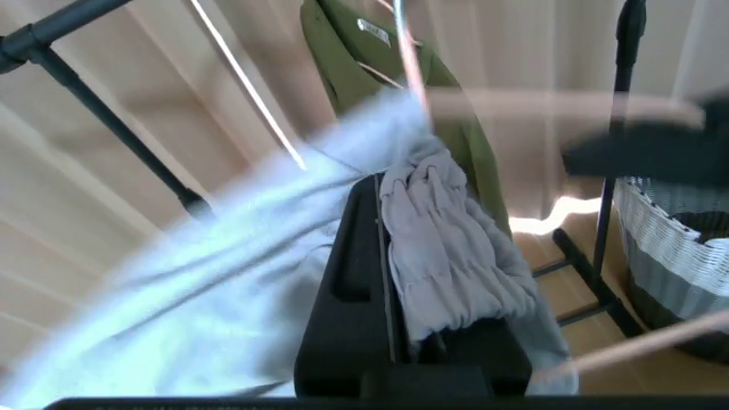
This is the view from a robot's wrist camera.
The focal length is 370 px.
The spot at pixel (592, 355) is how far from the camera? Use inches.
37in

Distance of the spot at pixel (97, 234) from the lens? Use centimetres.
86cm

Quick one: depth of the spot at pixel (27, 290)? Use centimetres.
95cm

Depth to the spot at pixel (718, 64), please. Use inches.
33in

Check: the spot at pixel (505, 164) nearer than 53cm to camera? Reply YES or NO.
NO

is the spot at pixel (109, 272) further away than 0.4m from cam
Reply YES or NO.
YES

